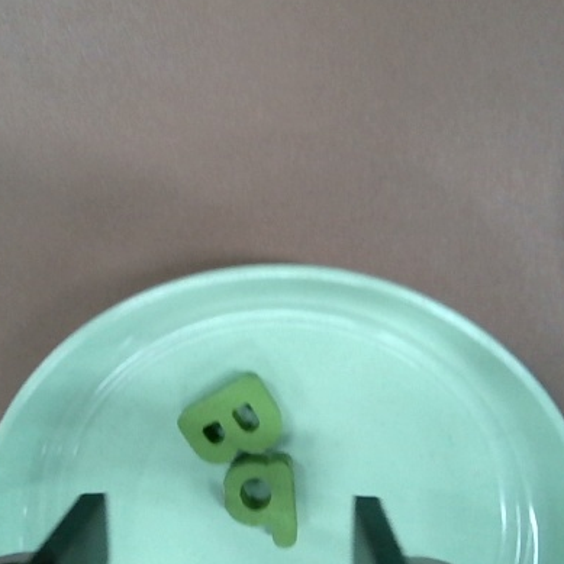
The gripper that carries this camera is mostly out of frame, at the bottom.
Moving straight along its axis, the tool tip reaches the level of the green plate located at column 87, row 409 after 0.026 metres.
